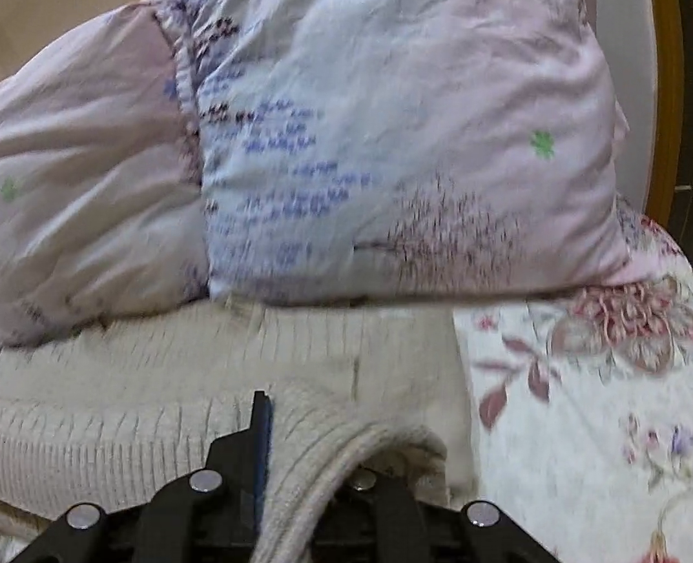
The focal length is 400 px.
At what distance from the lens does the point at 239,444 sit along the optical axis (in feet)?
0.294

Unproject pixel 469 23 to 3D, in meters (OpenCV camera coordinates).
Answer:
(0.108, -0.210, 0.265)

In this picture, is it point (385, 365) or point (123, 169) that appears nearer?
point (385, 365)

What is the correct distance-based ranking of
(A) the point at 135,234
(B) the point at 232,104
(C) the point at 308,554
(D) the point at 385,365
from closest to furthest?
1. (C) the point at 308,554
2. (D) the point at 385,365
3. (B) the point at 232,104
4. (A) the point at 135,234

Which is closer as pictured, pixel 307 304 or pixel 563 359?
pixel 563 359

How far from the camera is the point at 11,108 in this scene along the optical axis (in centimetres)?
26.6

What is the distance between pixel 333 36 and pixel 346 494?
1.064 feet

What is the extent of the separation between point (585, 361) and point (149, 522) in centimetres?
31.4

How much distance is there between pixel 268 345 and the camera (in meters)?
0.335

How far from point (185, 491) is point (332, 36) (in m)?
0.329

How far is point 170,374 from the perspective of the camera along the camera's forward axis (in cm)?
32.4

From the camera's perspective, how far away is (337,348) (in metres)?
0.318

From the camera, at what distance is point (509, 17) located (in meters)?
0.261

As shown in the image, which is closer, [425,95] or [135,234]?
[425,95]

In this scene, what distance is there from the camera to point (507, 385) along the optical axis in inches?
10.66

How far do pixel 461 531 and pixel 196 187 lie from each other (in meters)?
0.376

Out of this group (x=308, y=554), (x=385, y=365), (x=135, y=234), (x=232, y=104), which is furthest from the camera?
(x=135, y=234)

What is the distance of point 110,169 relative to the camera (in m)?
0.323

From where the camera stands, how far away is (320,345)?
0.324 meters

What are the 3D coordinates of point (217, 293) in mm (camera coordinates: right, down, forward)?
(-124, 11, 372)

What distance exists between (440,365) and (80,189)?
14.13 inches

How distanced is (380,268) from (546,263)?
142 mm

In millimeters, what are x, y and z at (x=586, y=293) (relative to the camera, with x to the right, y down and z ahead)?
(225, 7, 321)
